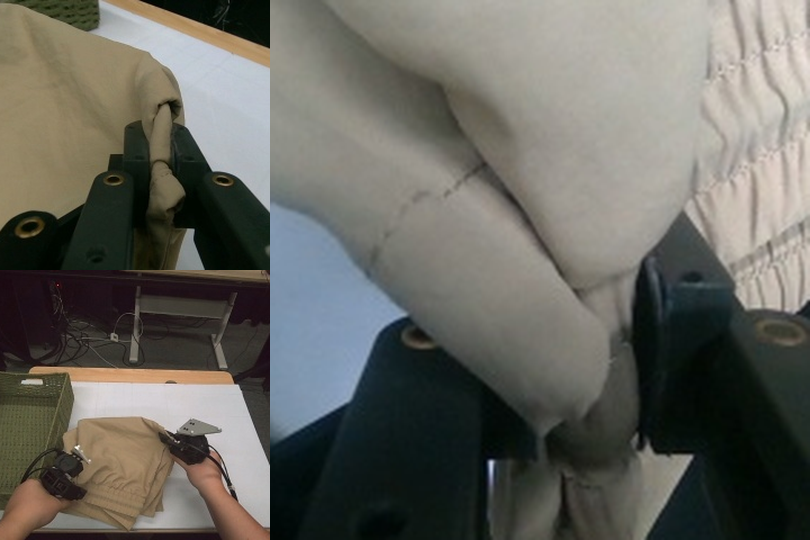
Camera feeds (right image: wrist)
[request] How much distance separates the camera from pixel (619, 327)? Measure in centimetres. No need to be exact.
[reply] 9 cm, roughly.
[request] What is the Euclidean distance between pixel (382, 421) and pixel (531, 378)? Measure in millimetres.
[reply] They're about 19 mm apart.
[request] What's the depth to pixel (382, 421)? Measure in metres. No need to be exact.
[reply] Somewhere near 0.07 m.
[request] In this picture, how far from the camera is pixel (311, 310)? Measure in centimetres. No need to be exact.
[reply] That's 18 cm.
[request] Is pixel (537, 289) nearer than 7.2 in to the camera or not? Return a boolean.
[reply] True
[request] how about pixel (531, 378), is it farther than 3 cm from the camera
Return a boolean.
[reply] True
